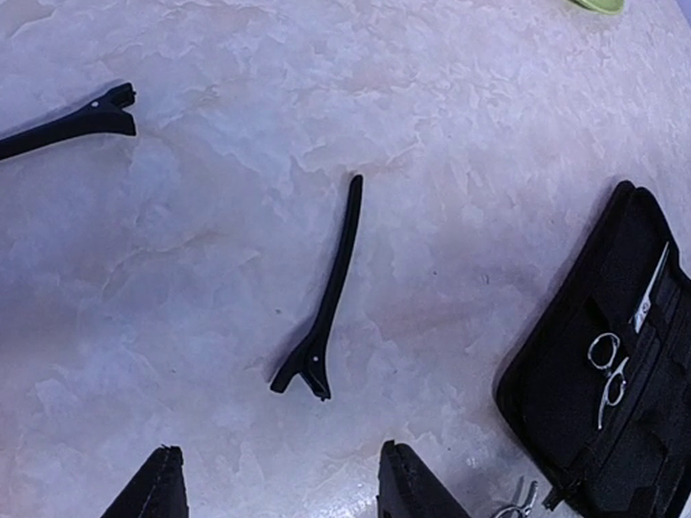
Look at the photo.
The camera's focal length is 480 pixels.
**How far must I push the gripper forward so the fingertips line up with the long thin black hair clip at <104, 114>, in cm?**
14.8

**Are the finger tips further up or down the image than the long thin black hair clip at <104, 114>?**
down

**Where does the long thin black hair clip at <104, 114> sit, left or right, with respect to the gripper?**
left

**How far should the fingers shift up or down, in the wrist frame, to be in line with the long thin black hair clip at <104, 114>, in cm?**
4.4 up

